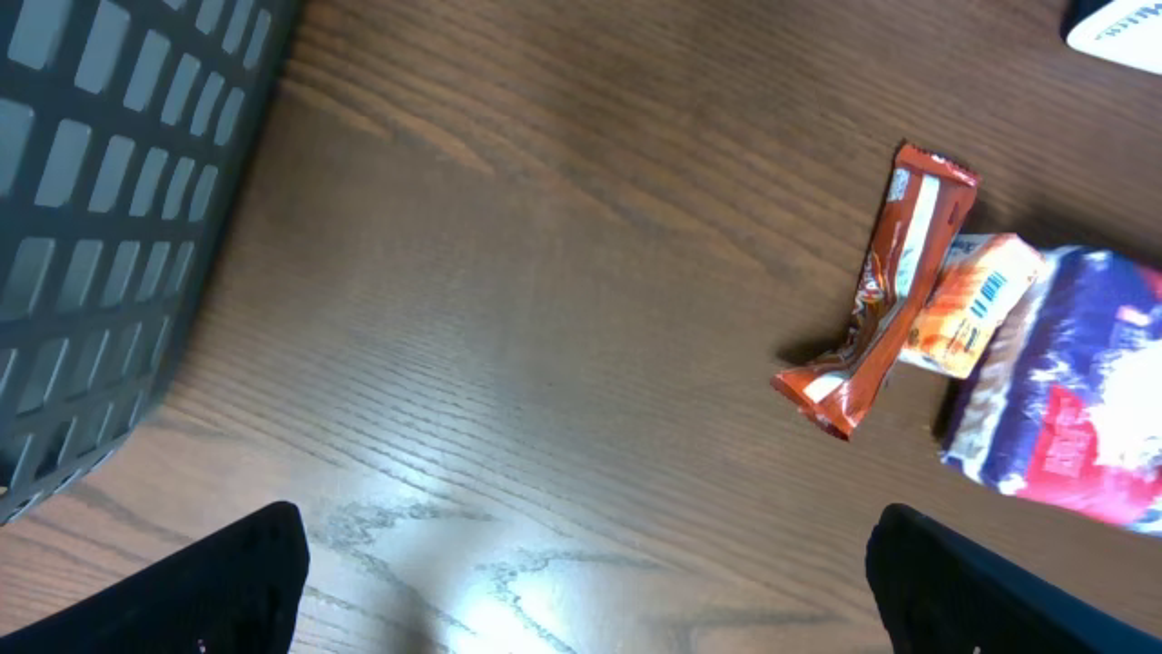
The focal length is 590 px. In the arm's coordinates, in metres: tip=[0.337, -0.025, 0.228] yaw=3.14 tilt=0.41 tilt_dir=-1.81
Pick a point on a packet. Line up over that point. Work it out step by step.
Packet: at (832, 387)
Where the gripper would land: (540, 361)
Gap right in the image: about 0.154 m
Gap up in the image: about -0.010 m
Image right, in the arm's axes = (cos(yaw), sin(yaw)) = (cos(3.14), sin(3.14)) = (-1.000, 0.002)
Image up, in the arm's axes = (-sin(yaw), cos(yaw)) = (-0.002, -1.000)
Move = gap right * image right + gap up * image up = 0.154 * (-1.000, 0.002) + (-0.010) * (-0.002, -1.000) = (-0.154, 0.010) m
Goal = tip + move = (0.337, -0.025) + (-0.154, 0.010) = (0.183, -0.015) m
Length of the move = sqrt((-0.154)^2 + 0.010^2) = 0.154 m
Lined up to begin with (within 0.02 m)? 0.154 >= 0.02, so no
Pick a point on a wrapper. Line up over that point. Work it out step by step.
Wrapper: at (1055, 436)
Where the gripper would land: (540, 361)
Gap right in the image: about 0.260 m
Gap up in the image: about -0.032 m
Image right, in the arm's axes = (cos(yaw), sin(yaw)) = (cos(3.14), sin(3.14)) = (-1.000, 0.002)
Image up, in the arm's axes = (-sin(yaw), cos(yaw)) = (-0.002, -1.000)
Move = gap right * image right + gap up * image up = 0.260 * (-1.000, 0.002) + (-0.032) * (-0.002, -1.000) = (-0.260, 0.033) m
Goal = tip + move = (0.337, -0.025) + (-0.260, 0.033) = (0.077, 0.008) m
Length of the move = sqrt((-0.260)^2 + 0.033^2) = 0.262 m
Lined up to begin with (within 0.02 m)? 0.262 >= 0.02, so no
